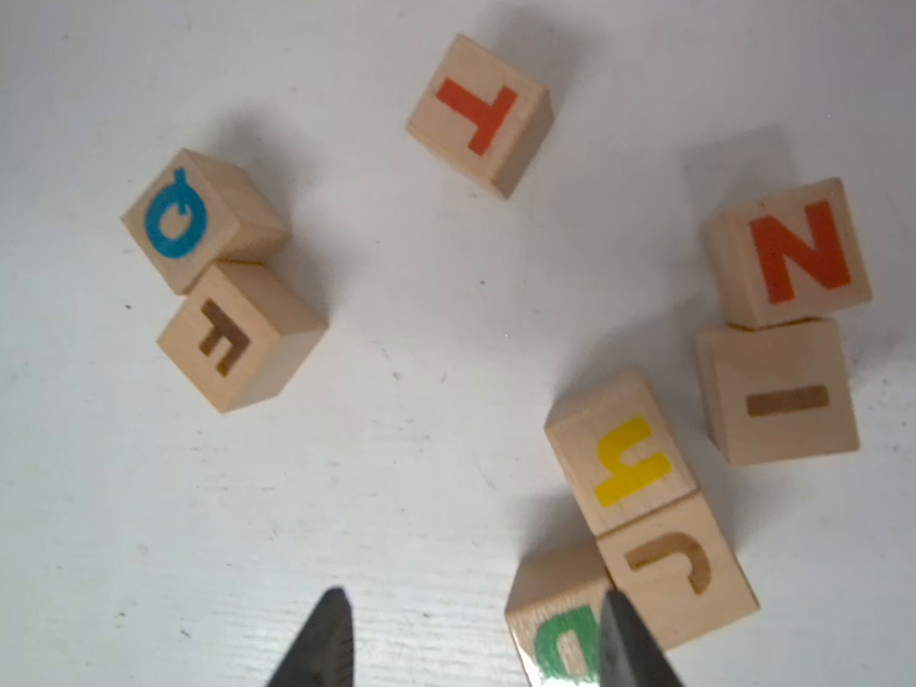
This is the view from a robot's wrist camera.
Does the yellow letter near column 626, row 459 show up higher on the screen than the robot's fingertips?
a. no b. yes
b

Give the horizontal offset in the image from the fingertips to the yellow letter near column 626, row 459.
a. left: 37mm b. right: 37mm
b

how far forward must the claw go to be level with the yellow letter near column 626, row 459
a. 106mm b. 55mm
b

